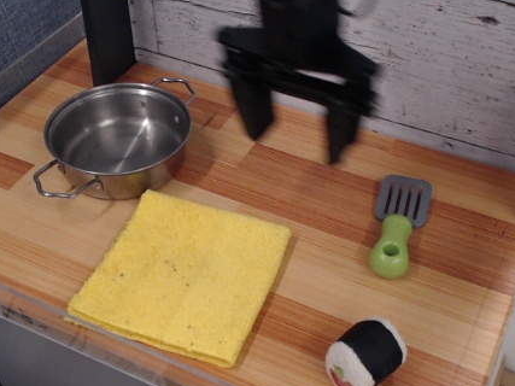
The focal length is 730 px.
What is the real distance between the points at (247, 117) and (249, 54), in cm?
4.0
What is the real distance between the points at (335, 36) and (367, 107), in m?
0.048
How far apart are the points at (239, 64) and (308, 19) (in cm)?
6.2
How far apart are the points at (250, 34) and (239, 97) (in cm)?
3.8
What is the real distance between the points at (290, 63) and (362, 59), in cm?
4.0
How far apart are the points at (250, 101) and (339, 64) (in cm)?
6.9
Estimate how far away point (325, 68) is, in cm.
40.1
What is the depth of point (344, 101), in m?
0.403
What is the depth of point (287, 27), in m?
0.394
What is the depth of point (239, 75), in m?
0.435
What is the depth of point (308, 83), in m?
0.423
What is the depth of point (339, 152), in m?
0.433
